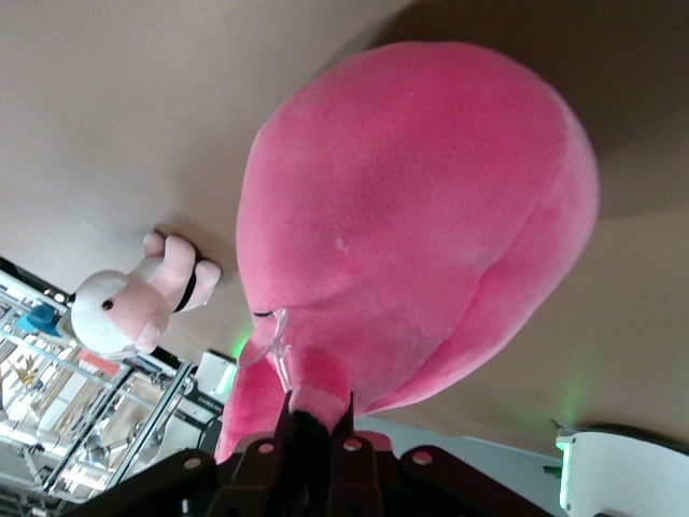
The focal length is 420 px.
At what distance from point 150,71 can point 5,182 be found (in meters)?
0.58

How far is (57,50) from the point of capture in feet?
1.07

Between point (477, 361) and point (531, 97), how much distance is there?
0.322 ft

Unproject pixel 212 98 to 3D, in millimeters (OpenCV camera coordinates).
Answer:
(-96, -115, 296)

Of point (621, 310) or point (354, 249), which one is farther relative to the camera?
point (621, 310)

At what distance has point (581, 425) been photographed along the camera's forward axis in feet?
1.71

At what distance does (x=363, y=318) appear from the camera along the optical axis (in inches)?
5.64

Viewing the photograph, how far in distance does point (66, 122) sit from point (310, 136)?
400 mm

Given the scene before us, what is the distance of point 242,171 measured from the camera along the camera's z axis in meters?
0.36

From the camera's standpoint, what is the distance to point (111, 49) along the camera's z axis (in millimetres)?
297

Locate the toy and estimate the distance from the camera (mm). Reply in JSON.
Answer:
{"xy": [413, 214], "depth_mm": 136}

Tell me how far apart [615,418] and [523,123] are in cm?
45.9

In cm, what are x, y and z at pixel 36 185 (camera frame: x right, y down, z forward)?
(-48.0, -11.5, 63.6)

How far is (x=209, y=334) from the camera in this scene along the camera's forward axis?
1063mm

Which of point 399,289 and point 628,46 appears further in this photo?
point 628,46

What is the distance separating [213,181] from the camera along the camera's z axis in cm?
39.4

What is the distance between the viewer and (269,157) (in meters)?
0.15
